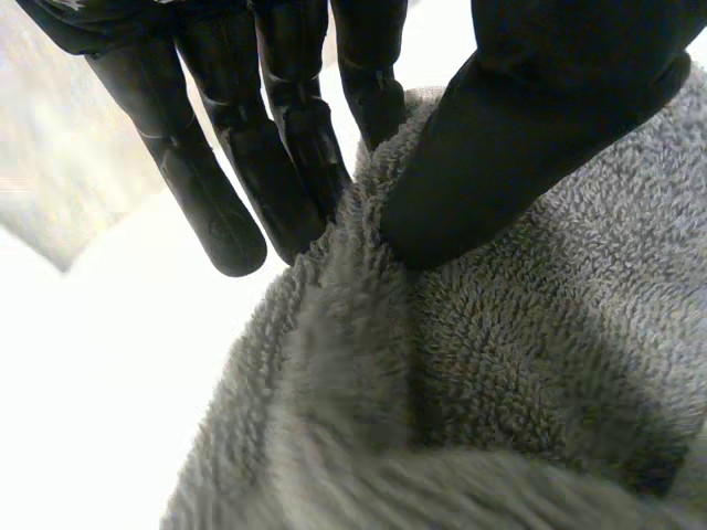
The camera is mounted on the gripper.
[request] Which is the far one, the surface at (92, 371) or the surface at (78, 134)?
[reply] surface at (78, 134)
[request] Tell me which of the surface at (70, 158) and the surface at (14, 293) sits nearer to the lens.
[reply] surface at (14, 293)
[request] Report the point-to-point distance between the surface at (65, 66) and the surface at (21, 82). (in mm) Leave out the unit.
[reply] 53
